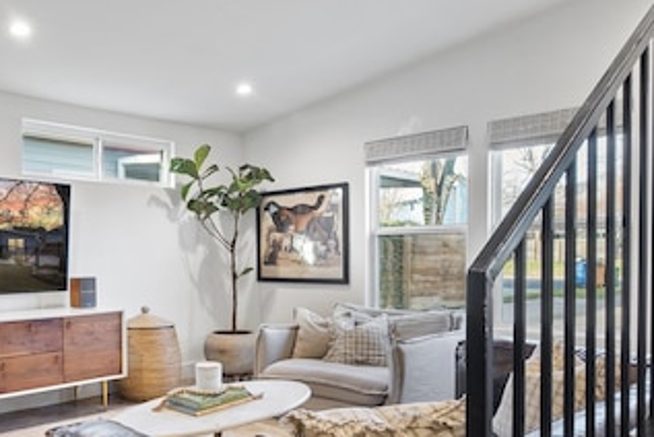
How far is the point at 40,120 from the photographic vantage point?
456cm

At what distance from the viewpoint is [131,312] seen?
514 centimetres

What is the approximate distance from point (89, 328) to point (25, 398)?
2.71 ft

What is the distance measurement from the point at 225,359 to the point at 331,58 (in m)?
2.56

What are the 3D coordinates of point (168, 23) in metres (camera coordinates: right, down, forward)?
(-0.98, -1.18, 3.78)

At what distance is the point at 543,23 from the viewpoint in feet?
15.0

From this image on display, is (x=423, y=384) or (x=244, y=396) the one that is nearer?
(x=244, y=396)

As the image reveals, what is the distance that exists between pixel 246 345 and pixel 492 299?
4.71 meters

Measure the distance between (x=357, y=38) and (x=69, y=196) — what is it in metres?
2.35

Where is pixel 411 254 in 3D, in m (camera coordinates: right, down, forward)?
(0.63, 0.30, 5.22)

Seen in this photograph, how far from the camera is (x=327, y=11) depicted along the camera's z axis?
398 centimetres

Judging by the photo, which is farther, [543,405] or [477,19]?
[477,19]

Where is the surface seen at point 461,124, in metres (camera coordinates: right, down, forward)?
(0.92, -0.67, 4.87)

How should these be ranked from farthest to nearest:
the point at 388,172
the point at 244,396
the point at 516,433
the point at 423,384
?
1. the point at 388,172
2. the point at 423,384
3. the point at 244,396
4. the point at 516,433

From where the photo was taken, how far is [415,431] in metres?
1.64

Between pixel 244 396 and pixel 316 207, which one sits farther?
pixel 316 207

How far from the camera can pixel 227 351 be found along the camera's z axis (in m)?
5.25

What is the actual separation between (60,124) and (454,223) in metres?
3.13

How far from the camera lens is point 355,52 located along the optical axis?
4.70 meters

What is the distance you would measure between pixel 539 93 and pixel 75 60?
3087 mm

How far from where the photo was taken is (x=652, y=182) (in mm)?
1426

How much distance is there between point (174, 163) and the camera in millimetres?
5306

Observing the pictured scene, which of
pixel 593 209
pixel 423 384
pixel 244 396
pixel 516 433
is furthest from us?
pixel 423 384
